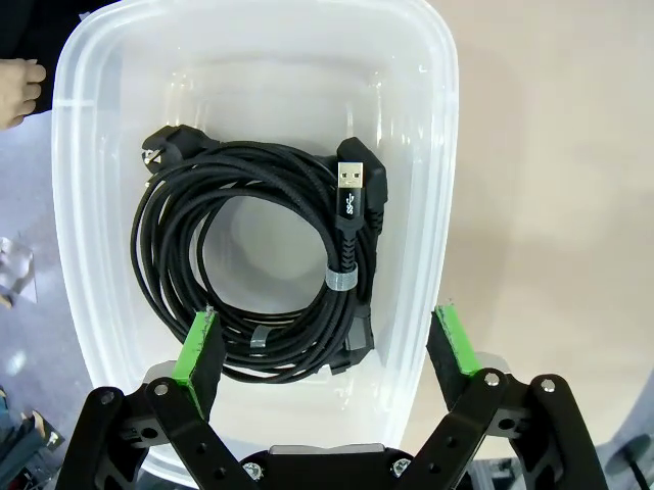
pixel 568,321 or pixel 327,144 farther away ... pixel 568,321
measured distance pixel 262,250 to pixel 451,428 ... 22 centimetres
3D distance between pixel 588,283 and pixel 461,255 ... 14 centimetres
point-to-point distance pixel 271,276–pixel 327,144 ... 11 centimetres
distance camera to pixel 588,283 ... 28 centimetres
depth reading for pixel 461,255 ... 28 centimetres
